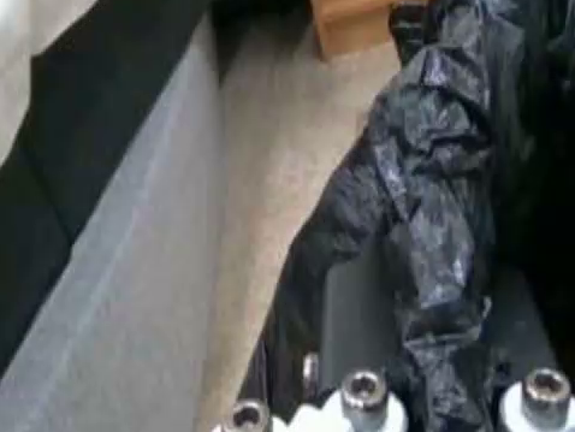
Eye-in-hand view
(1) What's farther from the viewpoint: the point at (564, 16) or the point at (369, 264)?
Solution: the point at (564, 16)
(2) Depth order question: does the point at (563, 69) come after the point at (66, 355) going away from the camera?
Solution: no
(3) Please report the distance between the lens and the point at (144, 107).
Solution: 25.3 inches
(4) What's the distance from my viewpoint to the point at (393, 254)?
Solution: 4.3 inches
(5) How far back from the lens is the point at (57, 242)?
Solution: 18.8 inches
